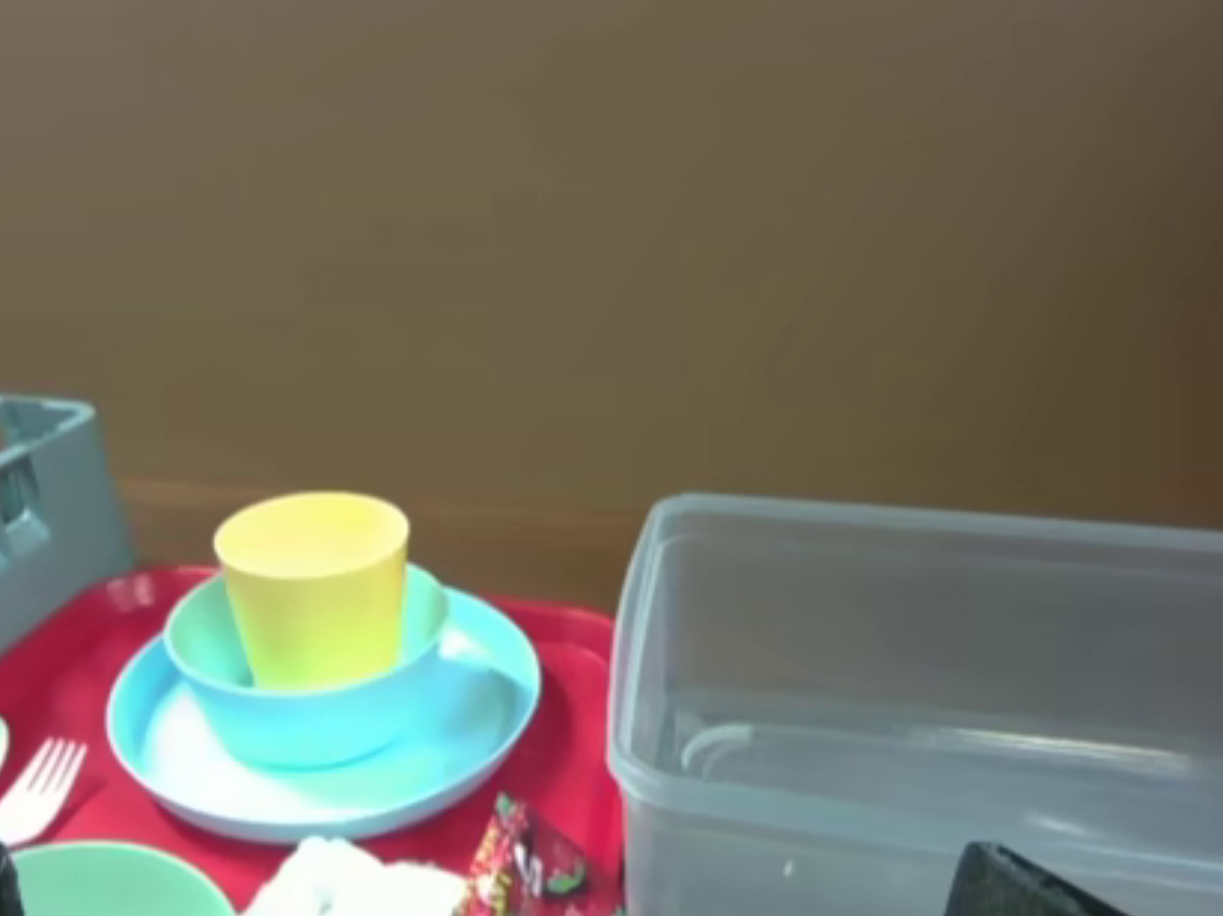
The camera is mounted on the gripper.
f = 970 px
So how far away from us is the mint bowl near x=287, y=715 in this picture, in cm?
36.6

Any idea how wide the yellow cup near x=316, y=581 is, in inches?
2.7

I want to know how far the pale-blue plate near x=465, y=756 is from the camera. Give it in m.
0.391

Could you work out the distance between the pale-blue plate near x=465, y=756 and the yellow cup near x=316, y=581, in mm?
97

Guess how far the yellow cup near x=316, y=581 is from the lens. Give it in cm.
35.5

